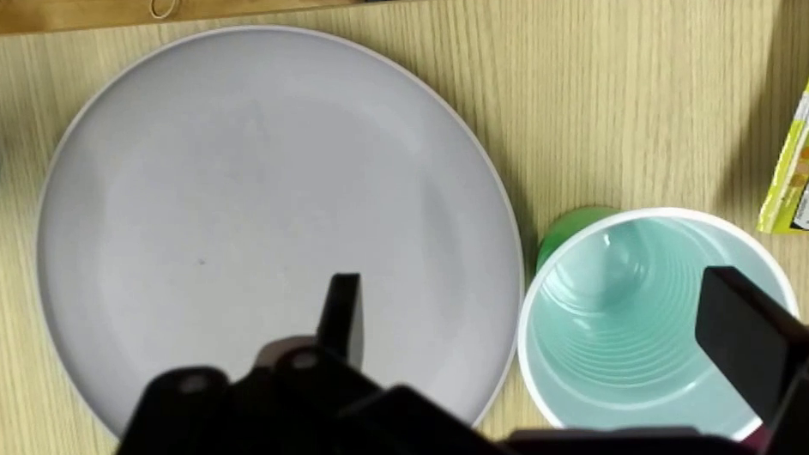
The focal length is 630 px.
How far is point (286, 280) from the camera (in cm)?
34.4
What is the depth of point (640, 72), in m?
0.308
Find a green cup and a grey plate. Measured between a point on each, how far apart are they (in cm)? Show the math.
Green cup: pixel (621, 309), depth: about 32.3 cm
Grey plate: pixel (270, 180), depth: about 33.4 cm
Gap in the image plane: about 19.5 cm
Depth gap = 33.4 - 32.3 = 1.1 cm
Distance = sqrt(gap in the image plane^2 + depth gap^2) = sqrt(19.5^2 + 1.1^2) = 19.5 cm
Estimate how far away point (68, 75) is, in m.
0.336
